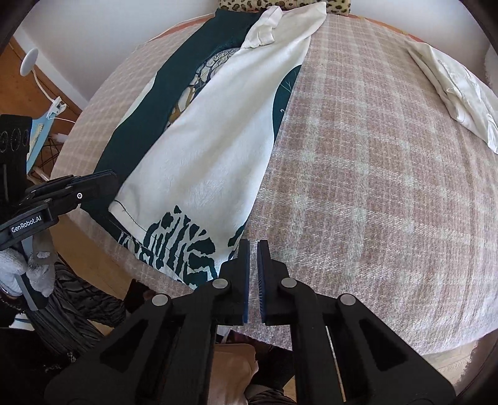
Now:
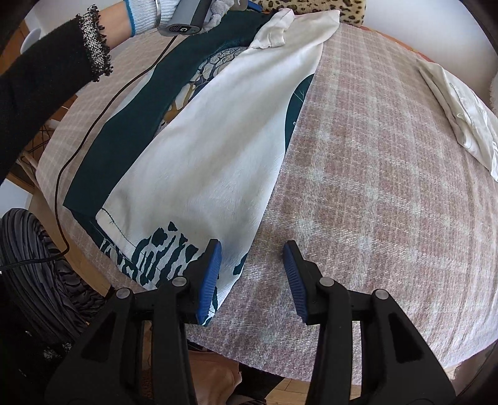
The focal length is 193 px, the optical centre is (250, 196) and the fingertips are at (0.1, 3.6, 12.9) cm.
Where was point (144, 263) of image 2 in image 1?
[155, 245]
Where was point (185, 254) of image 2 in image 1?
[189, 233]
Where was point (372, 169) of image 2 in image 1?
[361, 146]
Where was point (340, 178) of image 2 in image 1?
[330, 157]
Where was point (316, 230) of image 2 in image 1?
[310, 205]
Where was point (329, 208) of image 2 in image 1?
[322, 185]
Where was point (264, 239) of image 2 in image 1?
[264, 216]
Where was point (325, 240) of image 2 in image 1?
[320, 213]
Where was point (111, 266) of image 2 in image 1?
[129, 256]
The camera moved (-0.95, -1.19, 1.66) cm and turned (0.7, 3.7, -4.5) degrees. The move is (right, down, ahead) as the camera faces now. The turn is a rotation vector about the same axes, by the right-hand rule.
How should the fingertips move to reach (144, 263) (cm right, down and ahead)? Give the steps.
Same point in image 1: (155, 245)
Lens distortion: too large to triangulate
Depth by eye ≈ 12.8 cm
Right of the camera ≈ -8.3 cm
Down from the camera ≈ 5.2 cm
Offset = (right, down, depth) − fingertips = (-8.3, 5.2, 12.8) − (0.1, 3.6, 12.9) = (-8.4, 1.6, -0.1) cm
Would closing now pinch that exact spot? no
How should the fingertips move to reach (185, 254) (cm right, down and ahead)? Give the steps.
Same point in image 1: (189, 233)
Lens distortion: too large to triangulate
Depth by eye ≈ 12.9 cm
Right of the camera ≈ -4.7 cm
Down from the camera ≈ 4.2 cm
Offset = (right, down, depth) − fingertips = (-4.7, 4.2, 12.9) − (0.1, 3.6, 12.9) = (-4.8, 0.6, 0.0) cm
Would closing now pinch that exact spot? maybe
